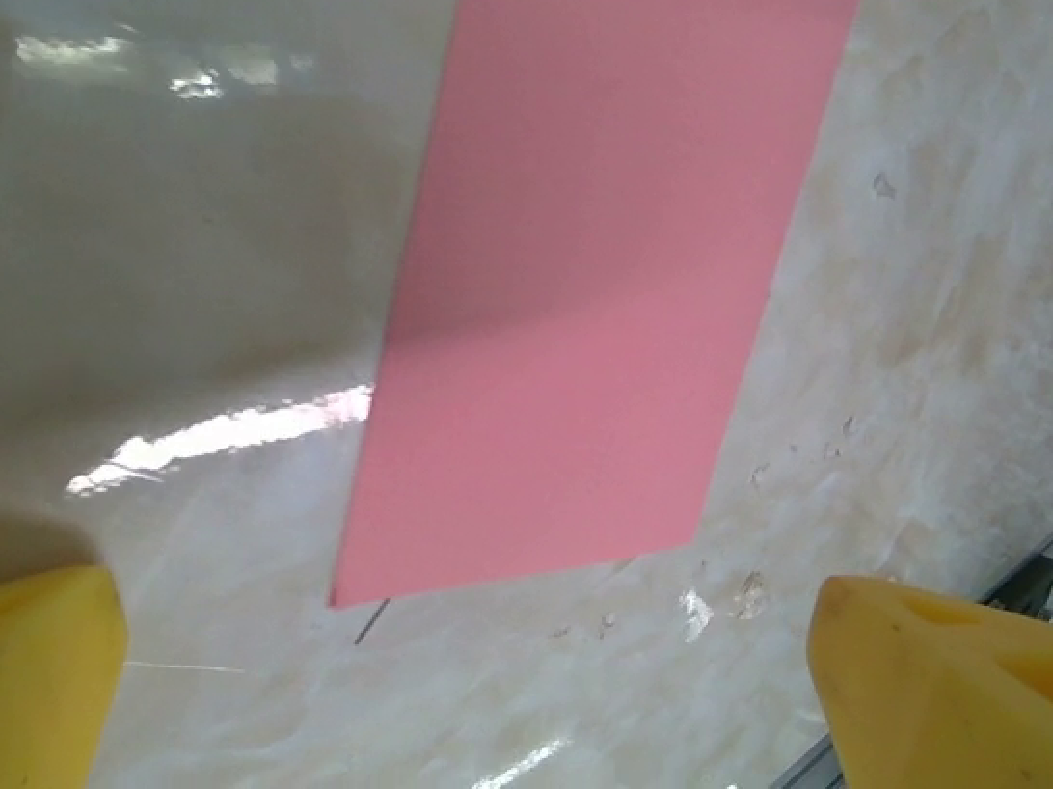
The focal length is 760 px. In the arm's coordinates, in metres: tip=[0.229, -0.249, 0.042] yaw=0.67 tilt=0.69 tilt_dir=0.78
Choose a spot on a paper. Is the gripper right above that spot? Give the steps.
Paper: pixel (656, 12)
Going straight down, the gripper lands at: (345, 502)
Offset right in the image ≈ 0.061 m
Offset up in the image ≈ 0.069 m
Image right, in the arm's axes = (cos(yaw), sin(yaw)) = (cos(0.67), sin(0.67)) = (0.784, 0.621)
Image up, in the arm's axes = (-sin(yaw), cos(yaw)) = (-0.621, 0.784)
Move = offset right × image right + offset up × image up = 0.061 × (0.784, 0.621) + 0.069 × (-0.621, 0.784) = (0.005, 0.092) m
Target = tip + move = (0.229, -0.249) + (0.005, 0.092) = (0.234, -0.157) m
Distance to move = √(0.005² + 0.092²) = 0.092 m
Lined up (within 0.02 m)? 0.092 ≥ 0.02, so no
